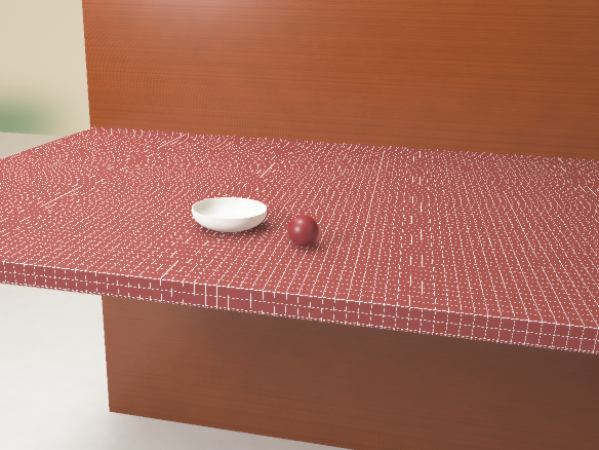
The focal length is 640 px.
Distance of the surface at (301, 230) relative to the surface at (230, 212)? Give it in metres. 0.17 meters
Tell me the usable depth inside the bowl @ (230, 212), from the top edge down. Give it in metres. 0.02 meters
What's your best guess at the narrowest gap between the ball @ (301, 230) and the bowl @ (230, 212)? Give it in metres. 0.05 meters
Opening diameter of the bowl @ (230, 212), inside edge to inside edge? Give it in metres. 0.10 meters
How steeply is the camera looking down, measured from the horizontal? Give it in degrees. 18 deg
